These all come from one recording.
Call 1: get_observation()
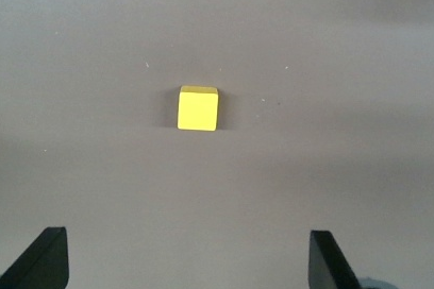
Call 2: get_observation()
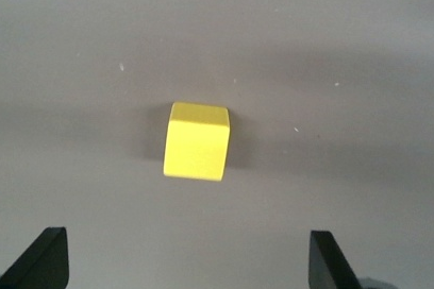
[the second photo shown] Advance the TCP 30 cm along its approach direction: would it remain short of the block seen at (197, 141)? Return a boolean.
False
